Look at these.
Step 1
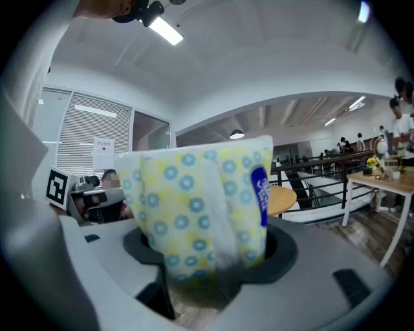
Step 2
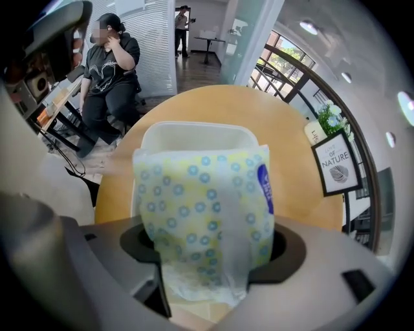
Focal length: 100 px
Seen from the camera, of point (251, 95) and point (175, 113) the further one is point (251, 95).
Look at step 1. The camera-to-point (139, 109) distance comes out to 1.50 meters.
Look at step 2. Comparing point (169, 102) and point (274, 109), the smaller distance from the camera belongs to point (169, 102).
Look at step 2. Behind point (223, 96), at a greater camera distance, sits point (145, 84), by 0.75 meters.
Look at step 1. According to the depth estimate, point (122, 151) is 1.24 meters from the camera.
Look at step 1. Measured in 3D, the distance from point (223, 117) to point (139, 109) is 1.67 meters.
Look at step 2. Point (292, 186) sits 0.21 meters from the camera.
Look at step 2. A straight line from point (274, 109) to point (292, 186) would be 0.28 meters long.
